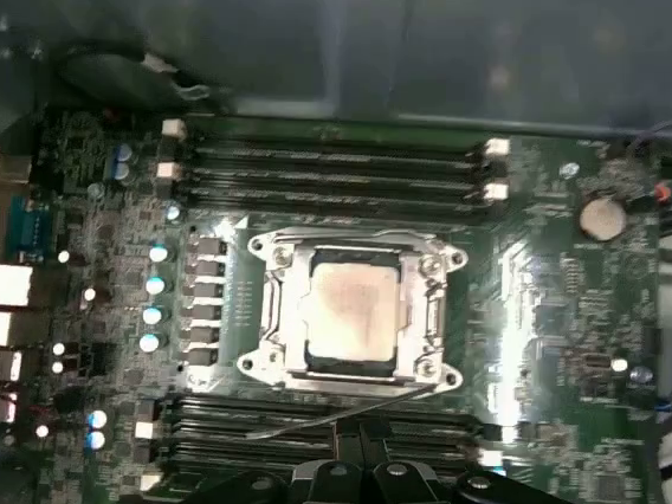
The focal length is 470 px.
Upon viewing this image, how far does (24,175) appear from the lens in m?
0.20

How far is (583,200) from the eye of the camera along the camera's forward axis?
0.23 metres

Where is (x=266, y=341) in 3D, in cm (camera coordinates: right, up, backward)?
(-3.2, -4.1, -21.6)

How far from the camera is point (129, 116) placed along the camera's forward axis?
234mm

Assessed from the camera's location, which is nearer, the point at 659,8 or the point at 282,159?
the point at 659,8

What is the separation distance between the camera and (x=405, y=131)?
0.753ft

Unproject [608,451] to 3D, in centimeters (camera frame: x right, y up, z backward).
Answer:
(12.6, -9.2, -21.4)

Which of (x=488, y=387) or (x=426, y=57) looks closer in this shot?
(x=426, y=57)

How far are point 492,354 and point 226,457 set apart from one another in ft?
0.43

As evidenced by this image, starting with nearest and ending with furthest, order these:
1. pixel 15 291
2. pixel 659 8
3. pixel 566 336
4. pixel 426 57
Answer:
1. pixel 659 8
2. pixel 426 57
3. pixel 15 291
4. pixel 566 336

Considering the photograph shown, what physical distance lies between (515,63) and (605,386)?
15.1cm

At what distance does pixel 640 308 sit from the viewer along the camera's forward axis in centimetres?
22.1

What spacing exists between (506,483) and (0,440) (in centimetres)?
22.0

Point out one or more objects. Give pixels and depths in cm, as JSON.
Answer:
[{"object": "green motherboard", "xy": [569, 361], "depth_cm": 21.9}, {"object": "cpu", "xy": [350, 312], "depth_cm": 21.4}]

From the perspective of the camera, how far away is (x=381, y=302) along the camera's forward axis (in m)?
0.21

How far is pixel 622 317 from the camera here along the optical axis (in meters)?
0.22

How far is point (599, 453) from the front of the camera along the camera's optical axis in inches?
8.43

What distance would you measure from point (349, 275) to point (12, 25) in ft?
0.53
